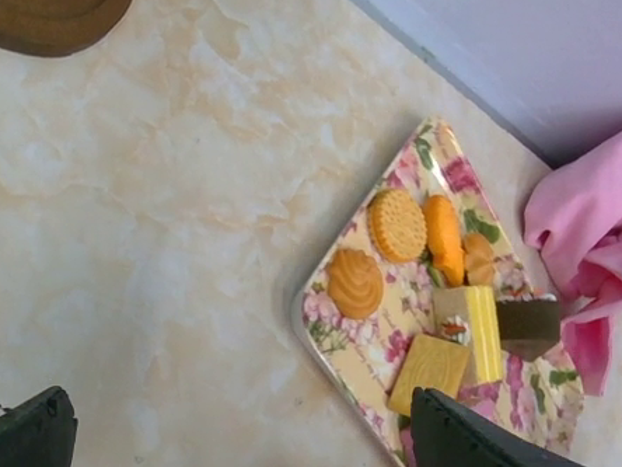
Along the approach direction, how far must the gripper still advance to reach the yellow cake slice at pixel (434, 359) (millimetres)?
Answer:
Something like 150 mm.
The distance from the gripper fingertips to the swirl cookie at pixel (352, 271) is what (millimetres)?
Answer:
roughly 217 mm
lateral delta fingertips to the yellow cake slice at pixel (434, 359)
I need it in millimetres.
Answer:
Roughly 123 mm right for the yellow cake slice at pixel (434, 359).
